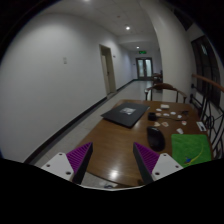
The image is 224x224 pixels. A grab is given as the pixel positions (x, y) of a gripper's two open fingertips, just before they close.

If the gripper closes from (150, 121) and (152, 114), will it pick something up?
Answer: Yes

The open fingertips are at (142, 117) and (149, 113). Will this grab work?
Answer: No

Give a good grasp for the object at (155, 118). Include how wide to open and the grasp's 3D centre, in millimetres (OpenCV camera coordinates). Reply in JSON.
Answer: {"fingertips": [[145, 117], [157, 117]], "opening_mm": 71, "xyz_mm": [236, 35, 487]}

